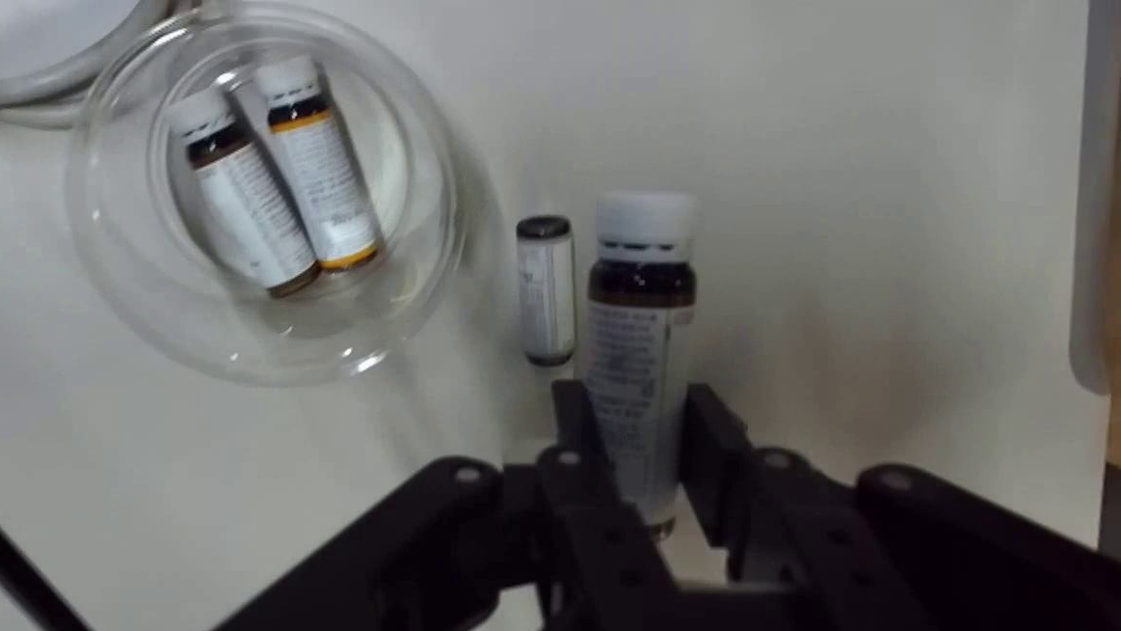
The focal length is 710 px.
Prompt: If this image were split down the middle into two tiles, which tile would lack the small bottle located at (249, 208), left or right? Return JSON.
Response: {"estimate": "right"}

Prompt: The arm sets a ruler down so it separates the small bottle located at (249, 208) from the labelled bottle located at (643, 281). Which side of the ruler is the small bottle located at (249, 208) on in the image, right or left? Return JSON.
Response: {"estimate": "left"}

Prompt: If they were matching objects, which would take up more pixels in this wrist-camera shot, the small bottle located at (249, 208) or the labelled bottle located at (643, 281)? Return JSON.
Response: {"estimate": "the labelled bottle"}

